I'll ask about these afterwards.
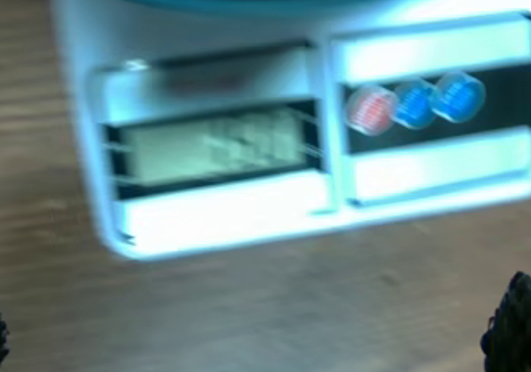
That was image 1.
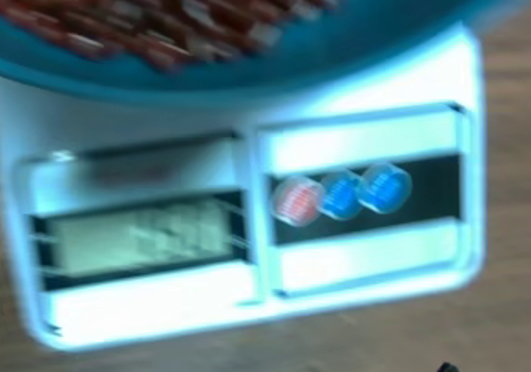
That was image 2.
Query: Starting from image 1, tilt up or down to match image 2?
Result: Up.
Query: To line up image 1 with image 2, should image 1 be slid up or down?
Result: Down.
